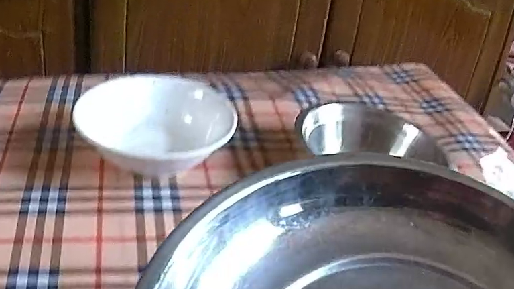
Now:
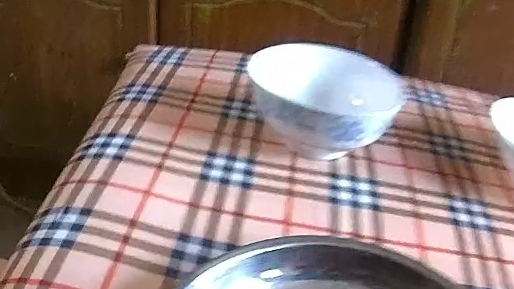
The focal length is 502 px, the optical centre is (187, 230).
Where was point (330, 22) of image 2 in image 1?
[10, 37]
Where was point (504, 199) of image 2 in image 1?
[93, 179]
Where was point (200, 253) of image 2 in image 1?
out of view
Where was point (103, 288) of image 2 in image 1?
out of view
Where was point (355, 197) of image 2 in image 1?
out of view
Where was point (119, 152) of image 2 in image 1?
out of view
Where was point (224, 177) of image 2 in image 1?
out of view
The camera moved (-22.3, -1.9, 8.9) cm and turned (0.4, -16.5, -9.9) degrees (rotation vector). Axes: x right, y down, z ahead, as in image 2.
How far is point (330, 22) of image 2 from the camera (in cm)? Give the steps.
Match in image 1: (10, 37)
Lens distortion: too large to triangulate
Depth ≈ 67.3 cm
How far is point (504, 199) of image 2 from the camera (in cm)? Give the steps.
Match in image 1: (93, 179)
Lens distortion: too large to triangulate
Depth ≈ 37.6 cm
